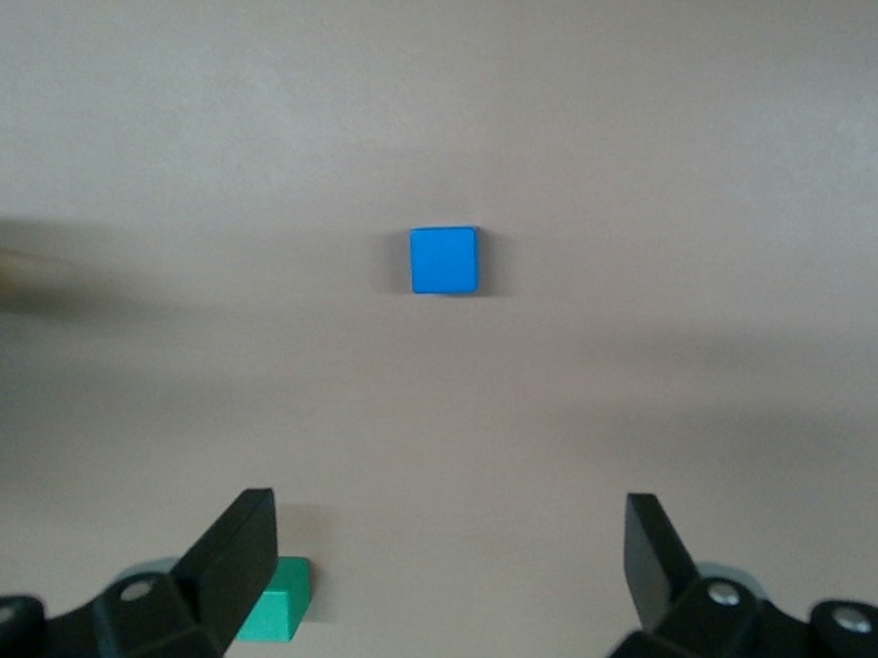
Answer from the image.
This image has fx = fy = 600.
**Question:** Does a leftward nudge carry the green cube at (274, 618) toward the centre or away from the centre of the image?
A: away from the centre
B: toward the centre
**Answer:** A

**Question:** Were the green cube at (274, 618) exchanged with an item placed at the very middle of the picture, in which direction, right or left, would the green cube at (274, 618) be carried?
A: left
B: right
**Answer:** B

